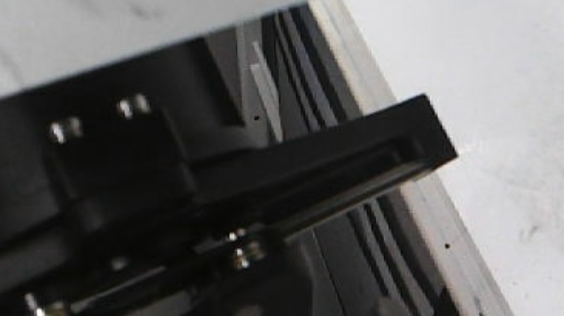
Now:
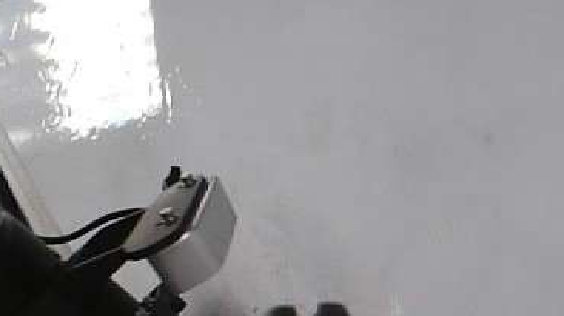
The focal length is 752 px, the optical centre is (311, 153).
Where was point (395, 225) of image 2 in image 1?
out of view
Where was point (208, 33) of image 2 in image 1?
out of view
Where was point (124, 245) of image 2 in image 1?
moved
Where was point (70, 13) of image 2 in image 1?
out of view
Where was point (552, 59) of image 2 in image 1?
out of view
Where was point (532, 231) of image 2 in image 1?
out of view
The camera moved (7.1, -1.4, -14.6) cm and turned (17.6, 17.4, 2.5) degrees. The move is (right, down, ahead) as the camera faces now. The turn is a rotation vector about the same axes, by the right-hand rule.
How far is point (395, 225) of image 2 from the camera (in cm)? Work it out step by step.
Same point in image 1: out of view, so can't triangulate
Estimated depth ≈ 41.7 cm
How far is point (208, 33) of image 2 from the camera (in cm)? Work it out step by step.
Same point in image 1: out of view, so can't triangulate
Estimated depth ≈ 59.3 cm
